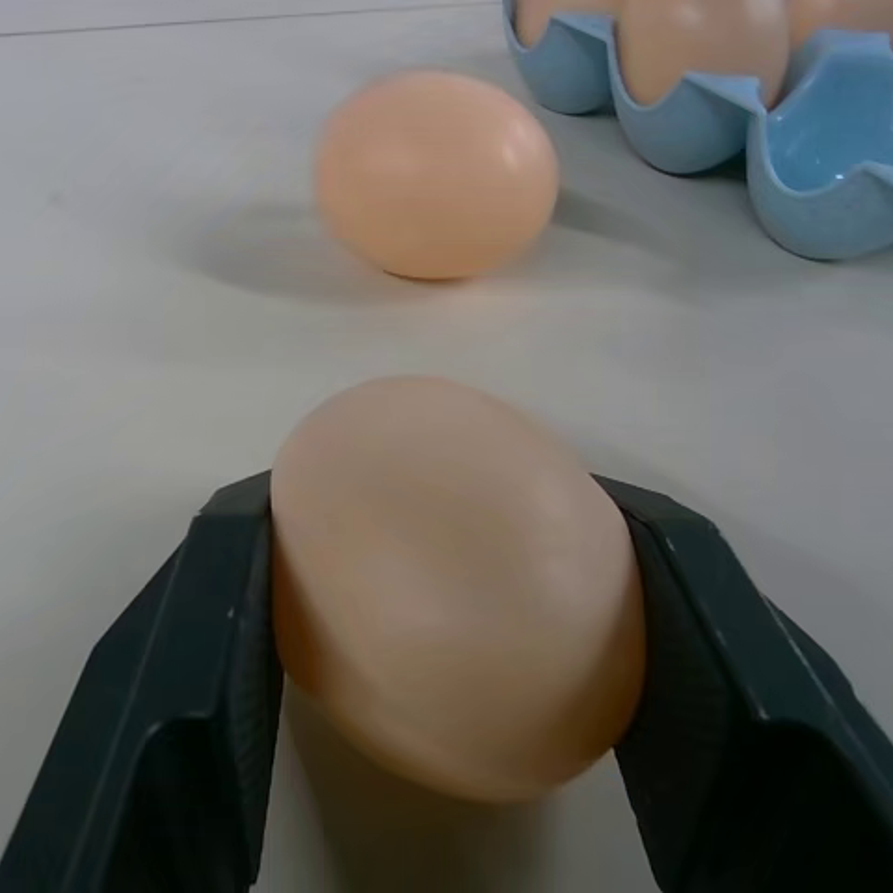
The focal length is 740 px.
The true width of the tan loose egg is 4 cm.
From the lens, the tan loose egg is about 7 cm away.
